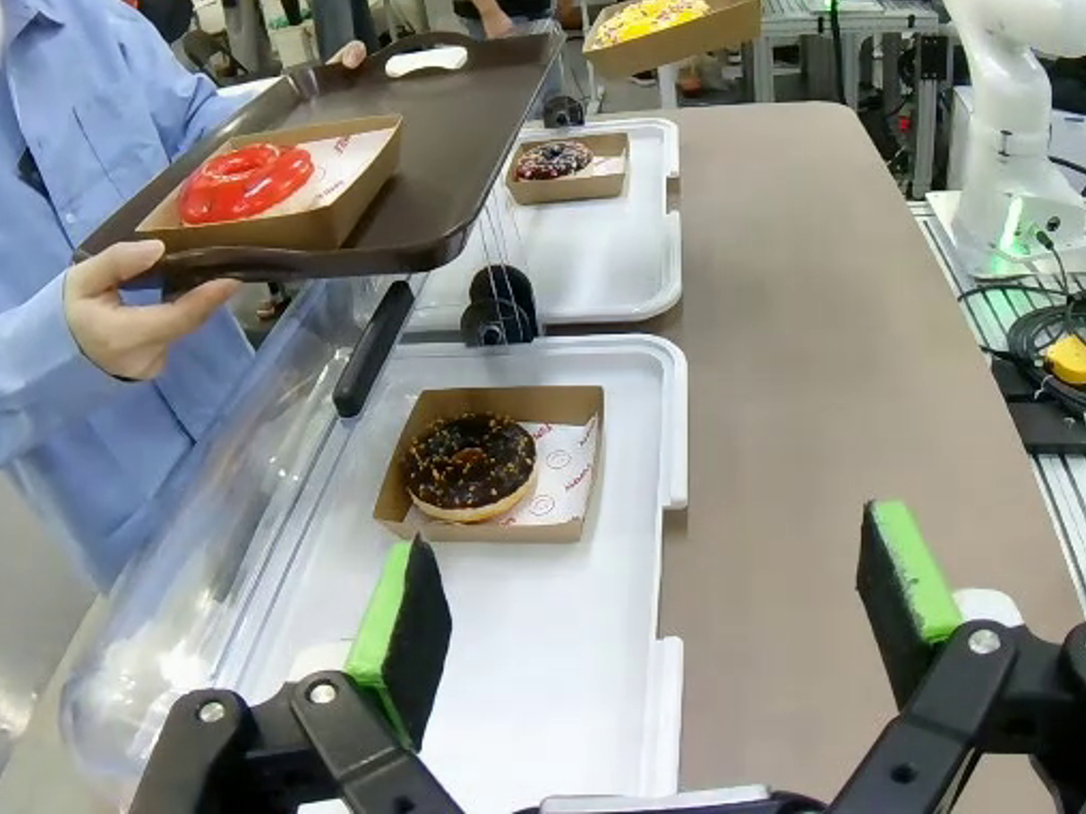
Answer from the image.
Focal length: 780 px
Horizontally in the image, is the paper box near (553, 515) on the left or the right of the red donut?
right

Which 3D move takes the white tray near (560, 701) to the red donut near (240, 183), stated as camera left/right, up/down and forward/back distances? Report lengths in inches. Positive means right and up and forward.
(-7.8, 11.5, 2.1)

Would you say the paper box near (553, 515) is narrower than 10 in?
yes

To put the white tray near (560, 701) at the paper box near (553, 515), which way in the frame must it move? Answer with up or down.
up

